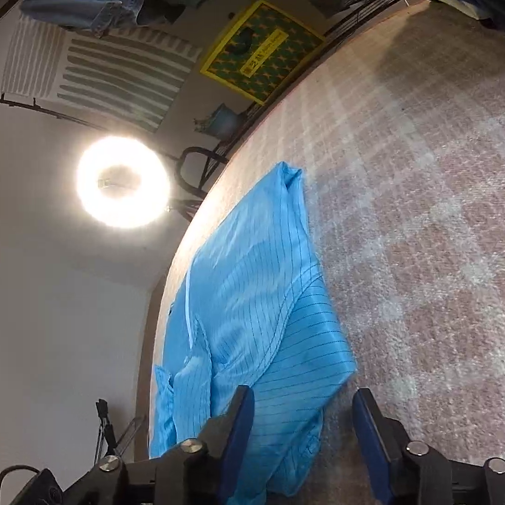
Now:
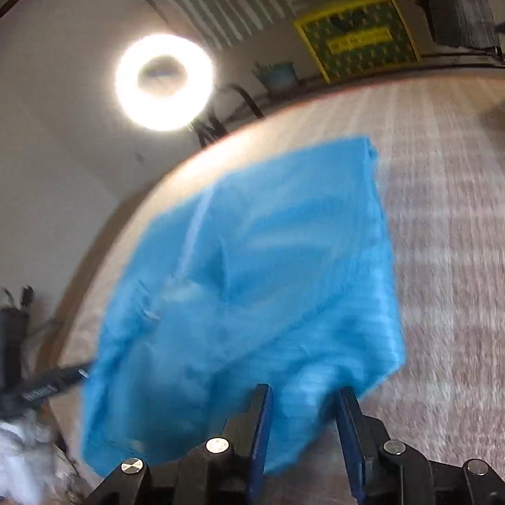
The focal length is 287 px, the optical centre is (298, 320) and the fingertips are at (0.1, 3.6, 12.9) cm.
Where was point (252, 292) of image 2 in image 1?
[233, 350]
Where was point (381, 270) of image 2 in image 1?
[314, 290]
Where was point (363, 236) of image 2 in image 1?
[292, 264]
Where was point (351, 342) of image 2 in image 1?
[307, 366]
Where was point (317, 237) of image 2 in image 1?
[262, 280]
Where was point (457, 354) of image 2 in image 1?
[412, 341]
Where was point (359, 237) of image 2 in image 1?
[289, 266]
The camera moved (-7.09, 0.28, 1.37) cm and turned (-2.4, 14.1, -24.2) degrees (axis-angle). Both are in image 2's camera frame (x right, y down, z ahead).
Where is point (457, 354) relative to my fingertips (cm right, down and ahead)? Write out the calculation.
In image 1: (412, 341)
Lens distortion: too large to triangulate
Estimated depth ≈ 13.9 cm
Right of the camera ≈ 8.7 cm
Down from the camera ≈ 1.8 cm
Offset = (right, down, depth) - fingertips = (8.7, 1.8, 13.9) - (0.1, 3.6, 12.9) = (8.6, -1.8, 1.0) cm
Between the fingers? no
